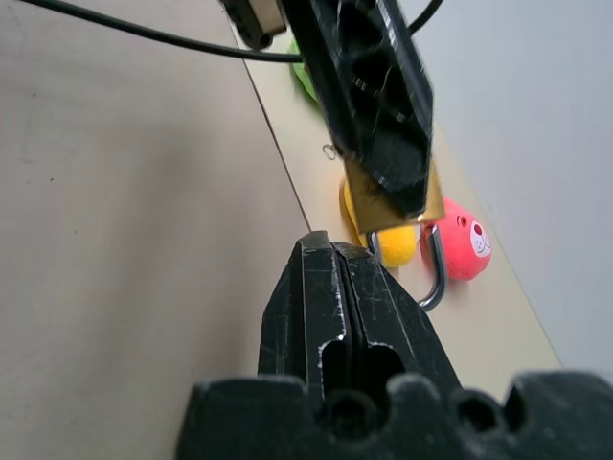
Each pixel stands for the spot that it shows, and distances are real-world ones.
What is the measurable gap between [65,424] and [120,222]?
9.4 centimetres

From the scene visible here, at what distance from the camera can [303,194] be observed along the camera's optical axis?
30.1 centimetres

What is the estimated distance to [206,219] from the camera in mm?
231

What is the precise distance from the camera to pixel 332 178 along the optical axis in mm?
336

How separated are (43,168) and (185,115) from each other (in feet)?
0.324

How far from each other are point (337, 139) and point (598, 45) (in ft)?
1.875

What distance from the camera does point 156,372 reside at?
0.177m

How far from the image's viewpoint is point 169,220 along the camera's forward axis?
0.214m

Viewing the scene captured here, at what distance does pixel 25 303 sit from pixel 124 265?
0.044 m

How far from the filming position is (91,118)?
210mm

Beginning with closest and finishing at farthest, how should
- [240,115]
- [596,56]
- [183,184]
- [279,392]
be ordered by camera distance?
[279,392]
[183,184]
[240,115]
[596,56]

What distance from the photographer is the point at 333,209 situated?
0.318 metres

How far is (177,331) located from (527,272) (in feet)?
1.631

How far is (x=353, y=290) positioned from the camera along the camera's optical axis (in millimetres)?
70

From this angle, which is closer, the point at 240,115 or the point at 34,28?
the point at 34,28

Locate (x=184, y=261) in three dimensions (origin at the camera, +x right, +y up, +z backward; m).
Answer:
(-0.066, -0.018, -0.210)

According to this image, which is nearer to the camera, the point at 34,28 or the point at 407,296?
the point at 407,296

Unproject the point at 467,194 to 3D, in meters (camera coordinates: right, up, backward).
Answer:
(0.238, 0.050, -0.544)

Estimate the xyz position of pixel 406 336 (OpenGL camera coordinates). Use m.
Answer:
(0.017, -0.018, -0.062)

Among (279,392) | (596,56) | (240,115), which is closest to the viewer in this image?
(279,392)

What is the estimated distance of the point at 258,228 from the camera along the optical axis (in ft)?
0.842

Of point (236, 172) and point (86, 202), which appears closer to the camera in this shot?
point (86, 202)

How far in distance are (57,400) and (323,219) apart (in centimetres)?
20.7
